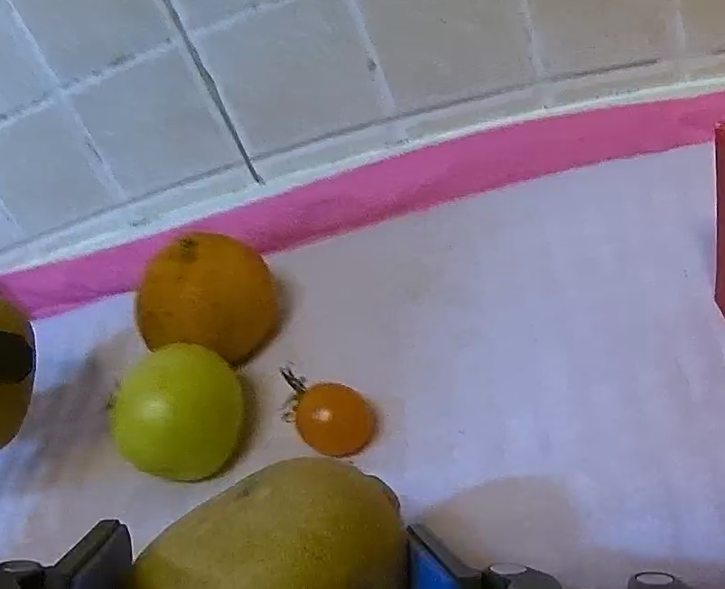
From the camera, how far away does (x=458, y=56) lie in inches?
11.96

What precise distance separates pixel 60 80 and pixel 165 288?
145mm

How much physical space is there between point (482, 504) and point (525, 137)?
176 mm

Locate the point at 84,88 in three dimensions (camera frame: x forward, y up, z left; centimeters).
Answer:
(31.3, 10.8, 13.7)

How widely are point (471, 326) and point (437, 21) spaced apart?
14.5cm

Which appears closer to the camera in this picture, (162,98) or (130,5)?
(130,5)

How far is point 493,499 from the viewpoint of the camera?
189mm

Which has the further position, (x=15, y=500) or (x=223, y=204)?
(x=223, y=204)

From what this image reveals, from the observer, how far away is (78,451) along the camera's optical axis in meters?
0.260

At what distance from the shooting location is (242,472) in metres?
0.227

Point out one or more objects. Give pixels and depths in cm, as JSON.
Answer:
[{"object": "round orange", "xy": [207, 296], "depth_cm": 24.9}, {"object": "stem", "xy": [294, 385], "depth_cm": 22.8}, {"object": "green apple-like fruit", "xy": [175, 410], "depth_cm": 21.5}]

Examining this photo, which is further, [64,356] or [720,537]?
[64,356]

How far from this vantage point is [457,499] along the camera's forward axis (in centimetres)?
19.3

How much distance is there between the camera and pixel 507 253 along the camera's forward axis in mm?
267

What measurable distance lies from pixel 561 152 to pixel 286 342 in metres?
0.148

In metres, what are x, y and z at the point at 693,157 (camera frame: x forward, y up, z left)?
(0.271, 0.063, -0.147)

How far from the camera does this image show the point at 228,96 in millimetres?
320

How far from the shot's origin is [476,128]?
32.4cm
